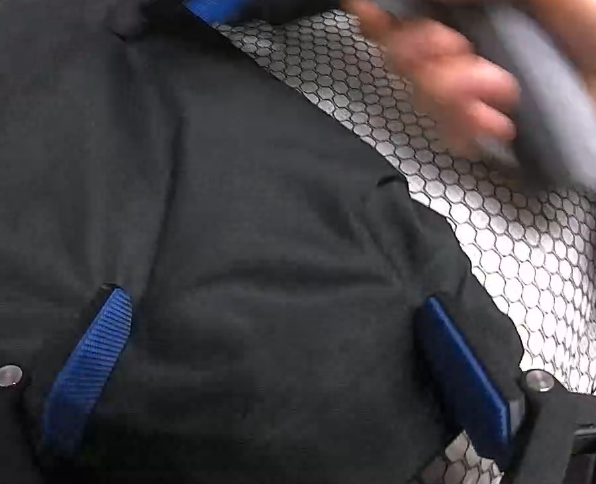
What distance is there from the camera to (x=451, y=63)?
4.28 inches

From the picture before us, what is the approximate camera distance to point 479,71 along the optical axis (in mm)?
106

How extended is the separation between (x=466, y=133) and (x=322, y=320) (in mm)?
73

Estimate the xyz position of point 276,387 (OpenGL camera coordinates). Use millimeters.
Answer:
(-5, -38, -102)

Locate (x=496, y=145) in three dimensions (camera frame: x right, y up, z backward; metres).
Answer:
(0.064, 0.029, -0.117)

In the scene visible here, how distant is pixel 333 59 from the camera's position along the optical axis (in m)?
0.178

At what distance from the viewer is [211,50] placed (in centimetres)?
16.4

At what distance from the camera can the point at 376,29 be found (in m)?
0.119

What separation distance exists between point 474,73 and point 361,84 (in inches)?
2.84

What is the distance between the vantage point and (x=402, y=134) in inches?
6.25

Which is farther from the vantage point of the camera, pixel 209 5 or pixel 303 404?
pixel 209 5

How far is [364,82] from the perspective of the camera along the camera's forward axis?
0.172m

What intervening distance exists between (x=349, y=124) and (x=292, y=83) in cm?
3.2

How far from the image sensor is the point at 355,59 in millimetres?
180

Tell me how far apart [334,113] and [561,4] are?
99 millimetres

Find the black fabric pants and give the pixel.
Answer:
(34, 191)
